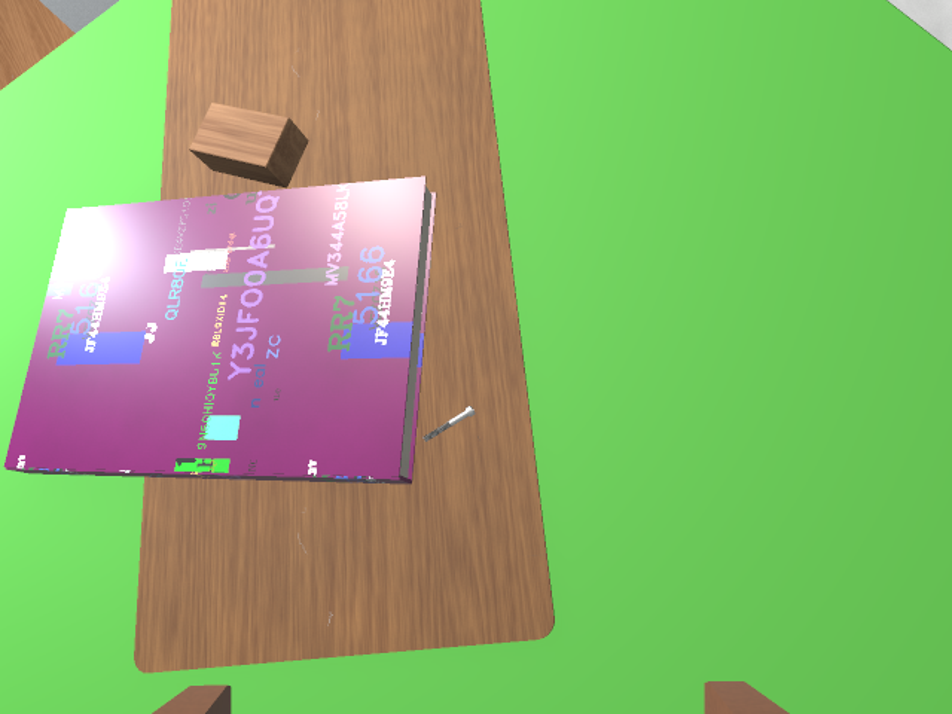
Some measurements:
Give the end-effector-frame move to the bolt, all three parts. Answer in a sentence.
To land the fingertips on the bolt, translate the gripper 0.3 in left, 0.4 in up and 9.2 in forward.
How big is the sideways gap from the hand to the block, and which way? Answer in a sentence.
To line the gripper up with the block, it needs to move 4.7 in left.
Compute the lateral displacement of the book from the center of the fingertips. Answer in a sentence.
The left/right gap between the gripper fingers and the book measures 4.7 in left.
In the wrist camera image, what side-to-side and up-down translation aligns the tool tip with the spot at (275,277)? Answer in a sentence.
Along its own axes, the gripper should go toward the spot at (275,277) by 3.9 in left and 3.2 in up.
